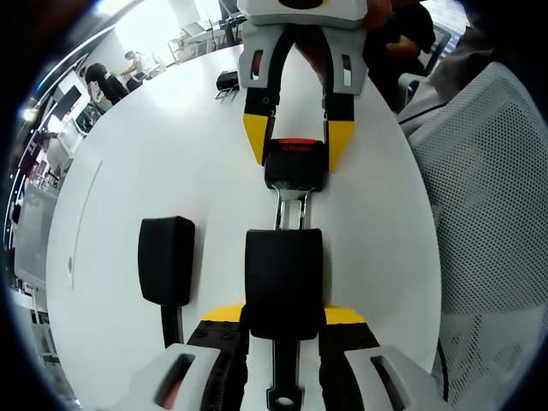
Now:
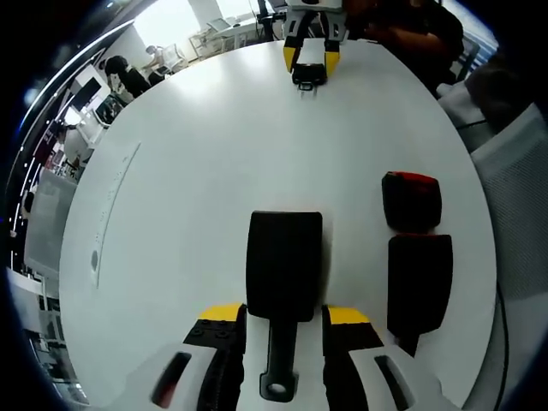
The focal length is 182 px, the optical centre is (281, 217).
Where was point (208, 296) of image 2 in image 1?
[131, 284]
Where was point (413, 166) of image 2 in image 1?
hidden
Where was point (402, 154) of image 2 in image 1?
hidden
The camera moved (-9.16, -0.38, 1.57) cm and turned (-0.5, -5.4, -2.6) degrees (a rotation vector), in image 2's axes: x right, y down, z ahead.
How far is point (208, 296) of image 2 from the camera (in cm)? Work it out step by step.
Match in image 1: (131, 284)
Lens distortion: too large to triangulate
Estimated depth ≈ 14.1 cm
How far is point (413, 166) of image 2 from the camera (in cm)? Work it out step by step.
Match in image 1: hidden, so can't triangulate
Estimated depth ≈ 14.6 cm
